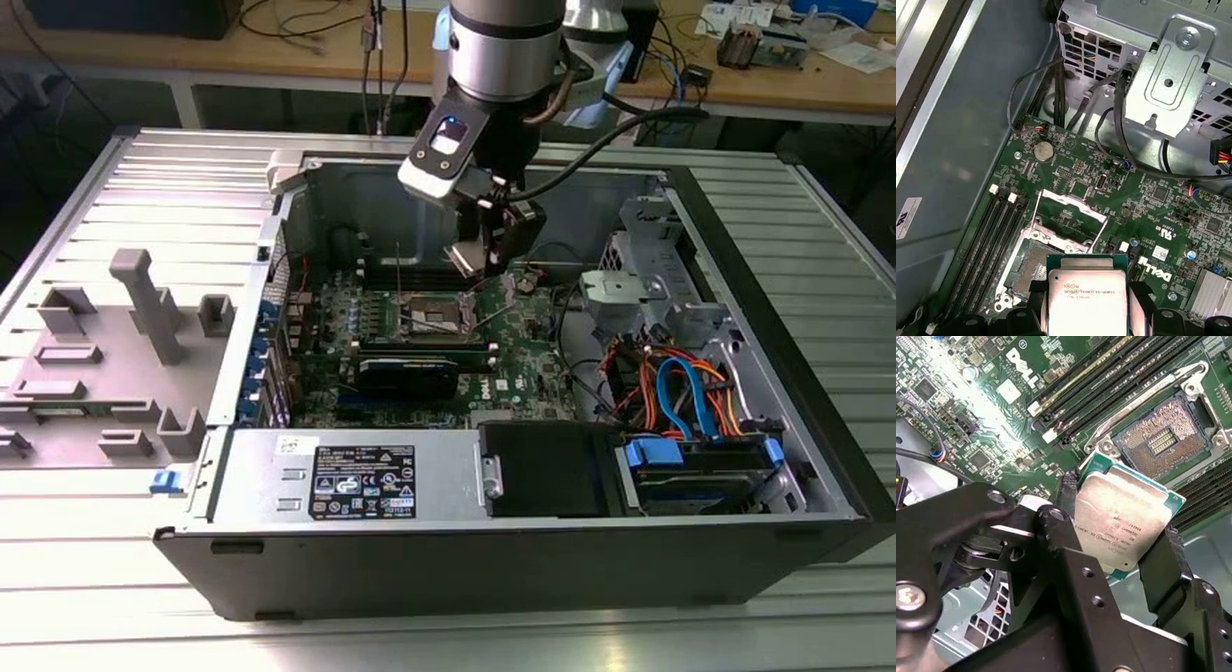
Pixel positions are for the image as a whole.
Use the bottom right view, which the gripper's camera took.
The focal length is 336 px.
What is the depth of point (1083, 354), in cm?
22.0
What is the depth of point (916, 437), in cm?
25.9
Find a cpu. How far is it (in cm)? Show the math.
Location: (1121, 525)
Opposite edges: (1076, 496), (1154, 540)
Span in pixels = sqrt((1154 - 1076)^2 + (540 - 496)^2) = 90 px
Actual span ≈ 4.2 cm
Distance = focal length * actual span / span in pixels = 336 * 4.2 / 90 = 15.7 cm
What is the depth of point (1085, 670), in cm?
6.5
